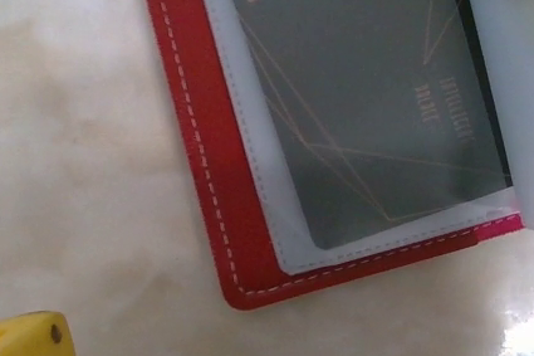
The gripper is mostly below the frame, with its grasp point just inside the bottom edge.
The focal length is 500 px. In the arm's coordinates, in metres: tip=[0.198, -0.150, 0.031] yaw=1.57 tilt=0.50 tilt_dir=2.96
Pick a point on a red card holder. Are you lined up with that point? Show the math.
Red card holder: pixel (254, 282)
Where the gripper would land: (300, 310)
Error right in the image ≈ -0.011 m
Error up in the image ≈ 0.006 m
Image right, in the arm's axes = (cos(yaw), sin(yaw)) = (cos(1.57), sin(1.57)) = (0.001, 1.000)
Image up, in the arm's axes = (-sin(yaw), cos(yaw)) = (-1.000, 0.001)
Move = error right × image right + error up × image up = -0.011 × (0.001, 1.000) + 0.006 × (-1.000, 0.001) = (-0.006, -0.011) m
New position = tip + move = (0.198, -0.150) + (-0.006, -0.011) = (0.192, -0.161) m
Length of the move = √((-0.006)² + (-0.011)²) = 0.013 m
Lined up (within 0.02 m)? 0.013 < 0.02, so yes
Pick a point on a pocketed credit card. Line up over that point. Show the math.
Pocketed credit card: pixel (352, 10)
Where the gripper would land: (300, 310)
Error right in the image ≈ 0.010 m
Error up in the image ≈ 0.069 m
Image right, in the arm's axes = (cos(yaw), sin(yaw)) = (cos(1.57), sin(1.57)) = (0.001, 1.000)
Image up, in the arm's axes = (-sin(yaw), cos(yaw)) = (-1.000, 0.001)
Move = error right × image right + error up × image up = 0.010 × (0.001, 1.000) + 0.069 × (-1.000, 0.001) = (-0.069, 0.010) m
New position = tip + move = (0.198, -0.150) + (-0.069, 0.010) = (0.129, -0.140) m
Length of the move = √((-0.069)² + 0.010²) = 0.070 m
Lined up before the move (within 0.02 m)? 0.070 ≥ 0.02, so no
